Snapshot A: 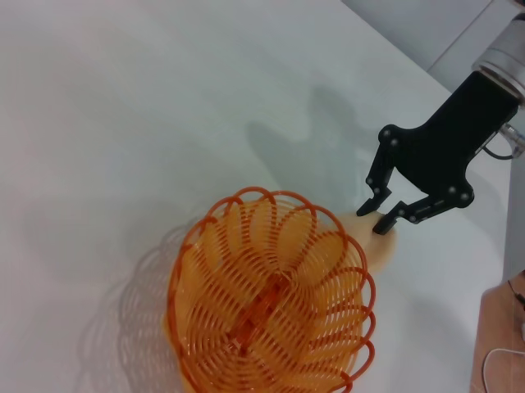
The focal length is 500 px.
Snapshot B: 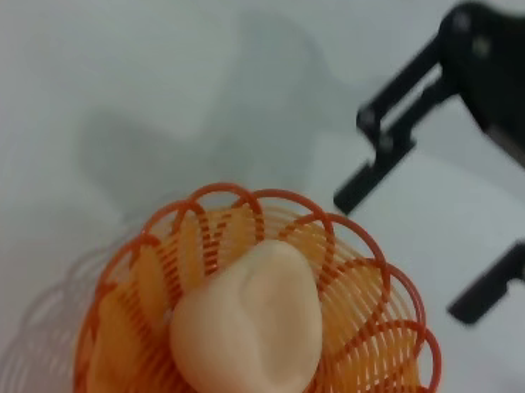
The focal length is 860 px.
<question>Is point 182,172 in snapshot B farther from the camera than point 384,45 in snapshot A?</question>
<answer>No</answer>
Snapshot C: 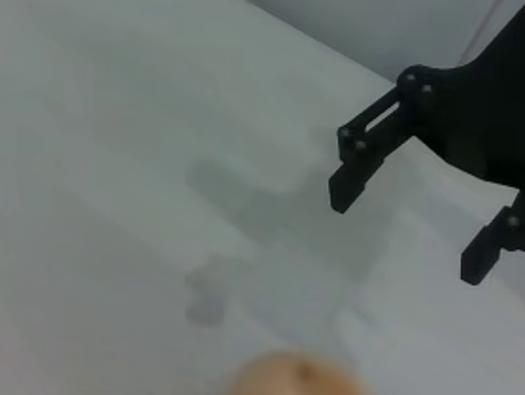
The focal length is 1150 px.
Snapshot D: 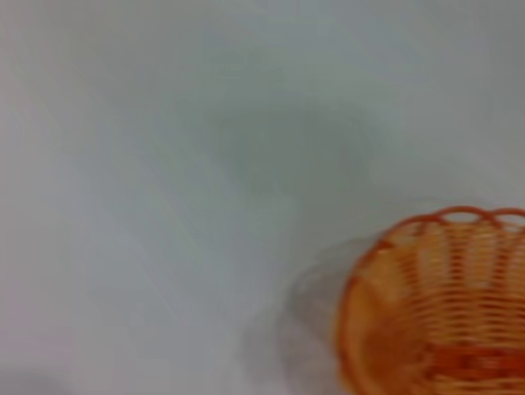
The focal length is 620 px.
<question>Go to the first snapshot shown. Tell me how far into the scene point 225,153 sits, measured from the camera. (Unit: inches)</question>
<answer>Around 16.7 inches</answer>
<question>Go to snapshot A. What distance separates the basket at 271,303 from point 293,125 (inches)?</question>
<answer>Around 8.0 inches</answer>
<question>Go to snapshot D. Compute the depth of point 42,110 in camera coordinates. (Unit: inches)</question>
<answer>Around 13.9 inches</answer>
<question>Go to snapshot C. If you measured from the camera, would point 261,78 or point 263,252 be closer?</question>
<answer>Point 263,252</answer>
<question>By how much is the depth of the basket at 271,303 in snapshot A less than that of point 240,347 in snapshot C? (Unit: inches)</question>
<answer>7.0 inches</answer>
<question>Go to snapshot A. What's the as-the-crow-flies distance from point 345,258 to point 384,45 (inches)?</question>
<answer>Around 16.5 inches</answer>
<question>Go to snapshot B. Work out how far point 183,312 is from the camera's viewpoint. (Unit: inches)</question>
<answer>Around 12.7 inches</answer>
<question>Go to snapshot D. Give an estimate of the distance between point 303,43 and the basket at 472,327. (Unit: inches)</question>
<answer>Around 8.3 inches</answer>
